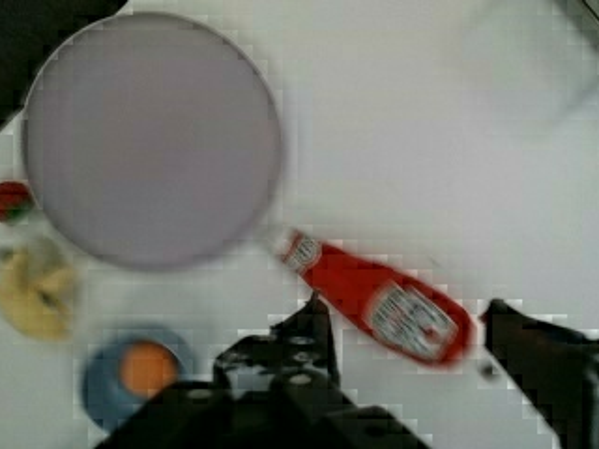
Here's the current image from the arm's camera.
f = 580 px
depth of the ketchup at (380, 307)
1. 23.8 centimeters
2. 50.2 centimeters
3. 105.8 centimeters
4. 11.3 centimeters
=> 2. 50.2 centimeters
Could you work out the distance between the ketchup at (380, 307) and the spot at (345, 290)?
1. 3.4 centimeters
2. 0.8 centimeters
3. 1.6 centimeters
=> 1. 3.4 centimeters
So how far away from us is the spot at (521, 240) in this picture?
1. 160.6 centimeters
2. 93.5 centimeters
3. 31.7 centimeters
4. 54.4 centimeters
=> 4. 54.4 centimeters
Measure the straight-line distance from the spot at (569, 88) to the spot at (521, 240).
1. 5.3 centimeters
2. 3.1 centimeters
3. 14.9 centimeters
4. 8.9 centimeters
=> 3. 14.9 centimeters
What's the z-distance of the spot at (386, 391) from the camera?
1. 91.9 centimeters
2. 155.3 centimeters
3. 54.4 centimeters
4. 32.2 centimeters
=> 3. 54.4 centimeters
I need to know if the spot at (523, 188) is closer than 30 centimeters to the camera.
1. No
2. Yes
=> 1. No
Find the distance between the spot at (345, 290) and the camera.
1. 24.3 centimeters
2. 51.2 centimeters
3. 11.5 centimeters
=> 2. 51.2 centimeters
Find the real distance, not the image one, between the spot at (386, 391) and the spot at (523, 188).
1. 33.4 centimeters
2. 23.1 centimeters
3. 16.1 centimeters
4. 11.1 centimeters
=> 2. 23.1 centimeters
